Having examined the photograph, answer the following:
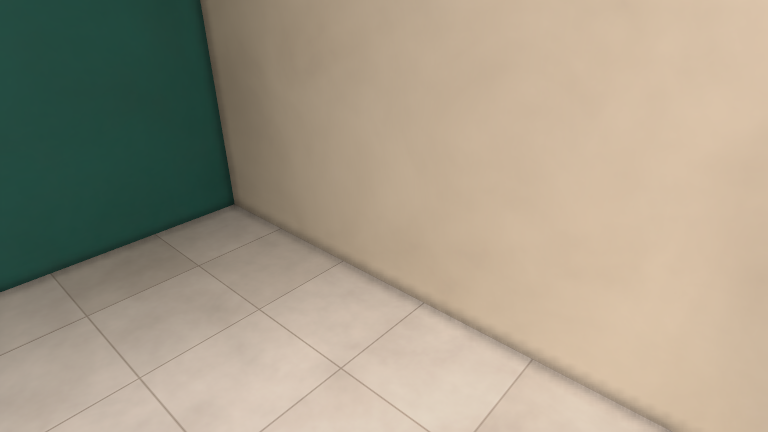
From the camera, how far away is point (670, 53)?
0.65m

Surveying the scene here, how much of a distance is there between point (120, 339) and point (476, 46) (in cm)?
101.4

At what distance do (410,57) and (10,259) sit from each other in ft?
3.85

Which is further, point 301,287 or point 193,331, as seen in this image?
point 301,287

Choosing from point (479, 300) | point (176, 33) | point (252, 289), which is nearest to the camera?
point (479, 300)

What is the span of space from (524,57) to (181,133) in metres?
1.12

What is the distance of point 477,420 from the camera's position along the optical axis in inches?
34.26

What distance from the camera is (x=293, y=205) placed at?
1438 mm

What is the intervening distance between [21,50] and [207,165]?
0.58 m

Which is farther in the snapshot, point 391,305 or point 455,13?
point 391,305

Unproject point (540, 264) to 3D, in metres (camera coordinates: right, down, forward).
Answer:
(0.313, 0.097, 0.912)

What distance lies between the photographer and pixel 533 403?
905mm

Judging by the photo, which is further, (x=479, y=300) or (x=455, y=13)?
(x=479, y=300)

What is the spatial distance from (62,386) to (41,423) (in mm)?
90

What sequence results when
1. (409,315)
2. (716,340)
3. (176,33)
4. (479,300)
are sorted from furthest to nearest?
1. (176,33)
2. (409,315)
3. (479,300)
4. (716,340)

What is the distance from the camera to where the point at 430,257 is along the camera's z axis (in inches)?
43.80

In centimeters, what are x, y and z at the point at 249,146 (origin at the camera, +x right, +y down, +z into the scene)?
(-43.9, -22.7, 148.9)

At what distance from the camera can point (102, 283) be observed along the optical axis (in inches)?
49.63

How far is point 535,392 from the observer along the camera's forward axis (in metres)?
0.93

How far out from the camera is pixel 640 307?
807mm

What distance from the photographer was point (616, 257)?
0.80m

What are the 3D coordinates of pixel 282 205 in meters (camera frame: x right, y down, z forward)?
(-0.330, -0.034, 1.481)

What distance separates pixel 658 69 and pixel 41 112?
137.7 cm
